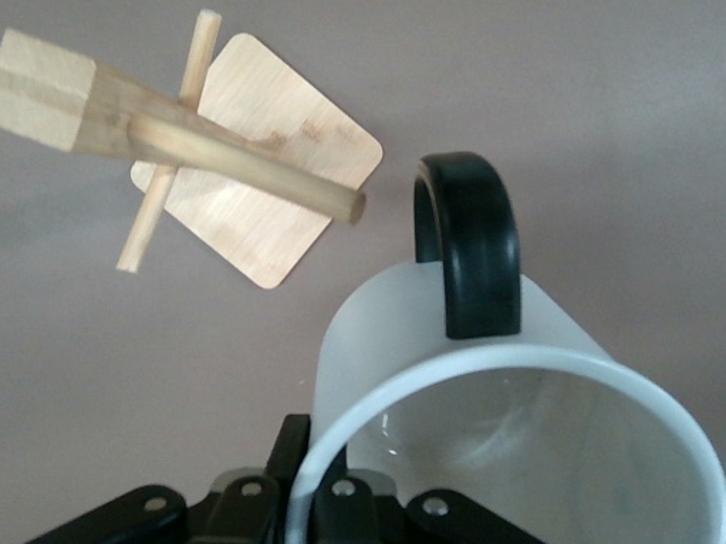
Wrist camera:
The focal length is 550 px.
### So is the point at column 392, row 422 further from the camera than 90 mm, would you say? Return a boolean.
True

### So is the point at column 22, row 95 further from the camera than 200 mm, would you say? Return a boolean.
False

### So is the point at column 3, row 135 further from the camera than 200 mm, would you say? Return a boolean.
True

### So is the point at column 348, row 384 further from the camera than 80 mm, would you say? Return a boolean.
True

